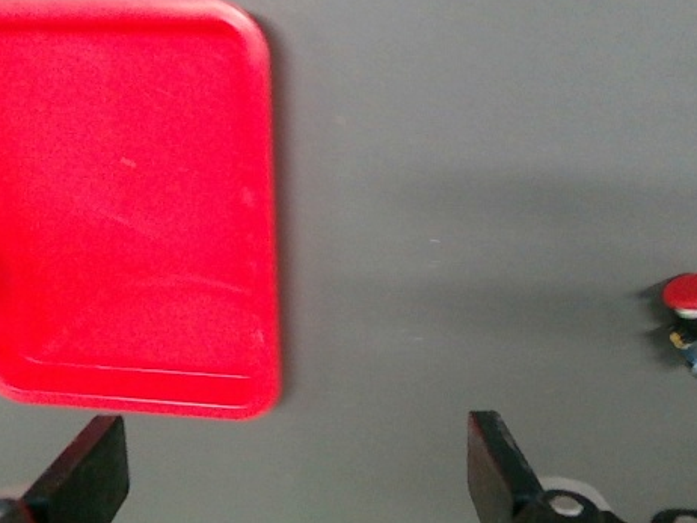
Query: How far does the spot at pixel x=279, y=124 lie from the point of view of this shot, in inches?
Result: About 17.0 in.
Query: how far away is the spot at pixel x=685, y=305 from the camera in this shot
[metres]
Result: About 0.425 m.
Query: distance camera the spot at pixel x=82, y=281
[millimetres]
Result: About 497 mm.
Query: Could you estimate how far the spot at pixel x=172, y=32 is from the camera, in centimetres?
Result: About 41.2 cm.
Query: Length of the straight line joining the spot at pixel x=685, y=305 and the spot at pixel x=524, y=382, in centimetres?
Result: About 13.7 cm.
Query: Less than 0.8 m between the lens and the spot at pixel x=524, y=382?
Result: Yes.
